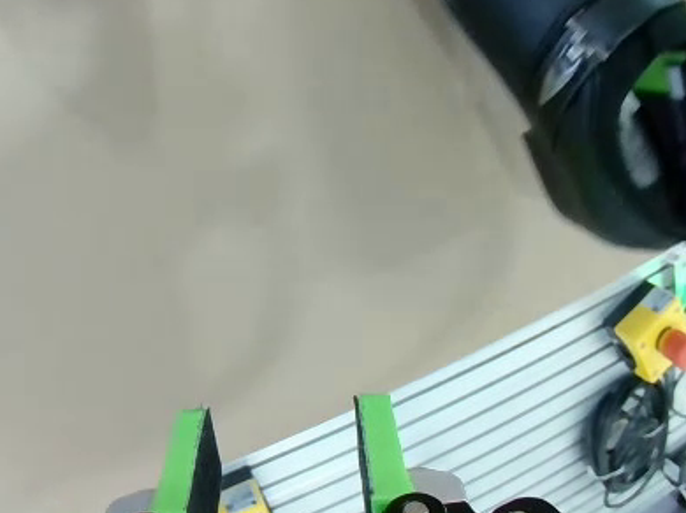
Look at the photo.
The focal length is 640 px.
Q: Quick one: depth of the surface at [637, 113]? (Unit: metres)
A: Somewhere near 0.274 metres.
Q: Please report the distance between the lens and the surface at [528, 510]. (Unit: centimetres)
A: That's 10.2 centimetres.
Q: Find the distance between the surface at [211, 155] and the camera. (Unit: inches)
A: Somewhere near 13.3 inches.
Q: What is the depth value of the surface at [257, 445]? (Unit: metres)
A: It's about 0.409 metres away.
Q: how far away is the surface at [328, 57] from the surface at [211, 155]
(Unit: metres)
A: Around 0.084 metres, point to point.
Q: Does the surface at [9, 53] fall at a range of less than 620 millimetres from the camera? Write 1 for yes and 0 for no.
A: 1
